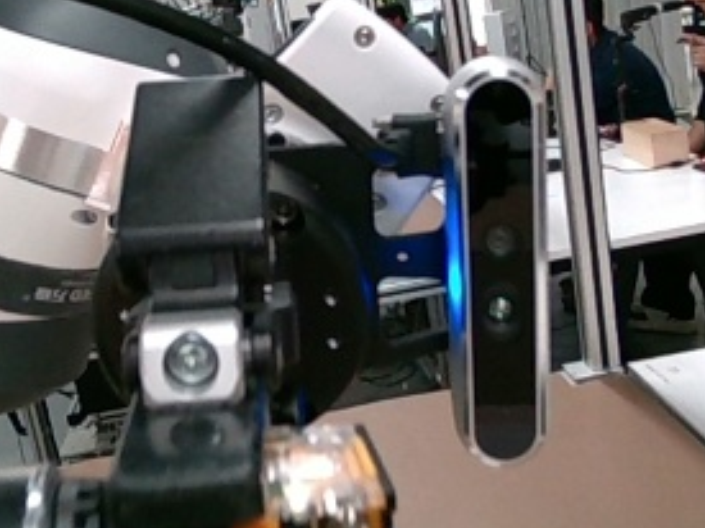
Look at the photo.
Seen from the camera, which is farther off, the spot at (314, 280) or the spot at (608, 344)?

That's the spot at (608, 344).

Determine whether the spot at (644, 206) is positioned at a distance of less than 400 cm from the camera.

Yes

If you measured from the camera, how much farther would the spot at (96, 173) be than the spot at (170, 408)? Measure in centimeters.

Approximately 16.2 cm.

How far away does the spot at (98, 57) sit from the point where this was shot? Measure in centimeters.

Approximately 31.7 cm.

